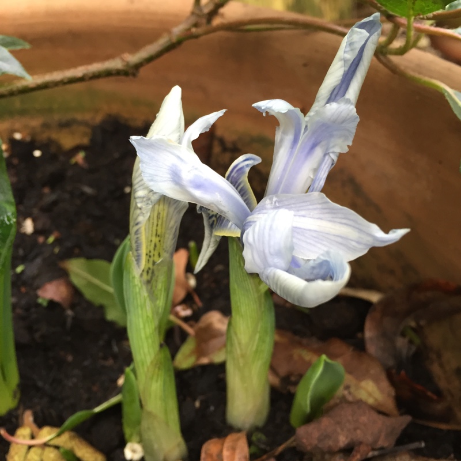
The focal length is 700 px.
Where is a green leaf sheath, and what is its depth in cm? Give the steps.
Pixel: (248, 344)
Opposite edges: (234, 237), (250, 427)
Size in the image = √((250 - 234)² + (427 - 237)²) = 191 px
Real size ≈ 4.9 cm
Depth = focal length × real size / size in the image = 700 × 4.9 / 191 = 18.0 cm
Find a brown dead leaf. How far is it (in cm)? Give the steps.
Pixel: (342, 352)
Opposite edges: (274, 347), (394, 392)
Size in the image = √((394 - 274)² + (392 - 347)²) = 128 px
Real size ≈ 3.7 cm
Depth = focal length × real size / size in the image = 700 × 3.7 / 128 = 20.2 cm
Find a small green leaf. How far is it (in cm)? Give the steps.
Pixel: (119, 272)
Opposite edges: (125, 314), (127, 236)
Size in the image = √((127 - 125)² + (314 - 236)²) = 78 px
Real size ≈ 2.1 cm
Depth = focal length × real size / size in the image = 700 × 2.1 / 78 = 18.8 cm
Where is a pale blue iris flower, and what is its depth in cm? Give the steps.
Pixel: (299, 167)
Opposite edges: (246, 269), (377, 15)
Size in the image = √((377 - 246)² + (269 - 15)²) = 286 px
Real size ≈ 5.9 cm
Depth = focal length × real size / size in the image = 700 × 5.9 / 286 = 14.4 cm
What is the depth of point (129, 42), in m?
0.25
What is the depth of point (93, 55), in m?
0.25
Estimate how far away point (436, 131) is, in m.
0.19
